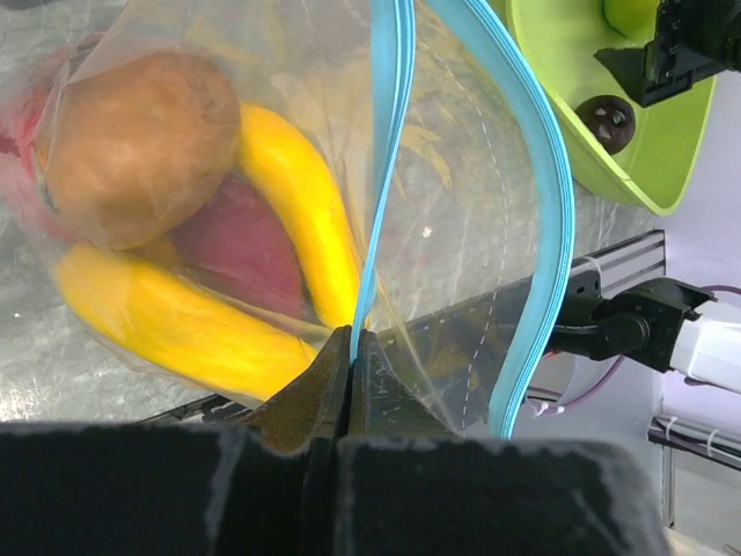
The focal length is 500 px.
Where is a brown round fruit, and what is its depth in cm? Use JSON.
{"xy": [607, 115], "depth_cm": 49.6}
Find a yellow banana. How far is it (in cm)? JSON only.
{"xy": [161, 317], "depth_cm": 21.0}
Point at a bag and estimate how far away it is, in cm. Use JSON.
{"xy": [280, 173], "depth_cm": 23.2}
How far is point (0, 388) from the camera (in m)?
0.260
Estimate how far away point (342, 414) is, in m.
0.088
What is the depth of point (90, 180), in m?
0.184
